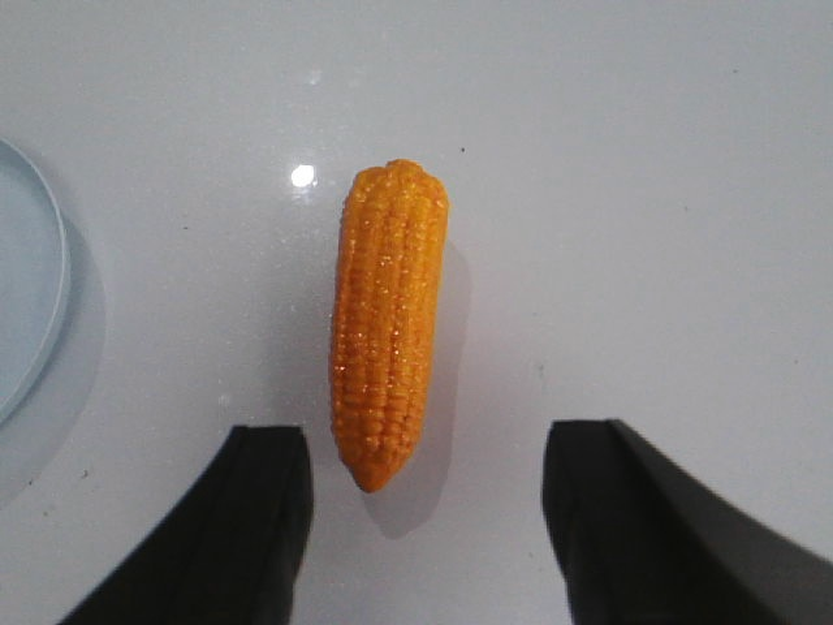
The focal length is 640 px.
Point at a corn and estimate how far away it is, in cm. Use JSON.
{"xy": [395, 220], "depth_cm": 25.9}
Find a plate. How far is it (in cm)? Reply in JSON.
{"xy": [33, 235], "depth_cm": 31.3}
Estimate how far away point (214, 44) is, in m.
0.348
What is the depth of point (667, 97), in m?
0.324
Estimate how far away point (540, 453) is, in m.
0.269
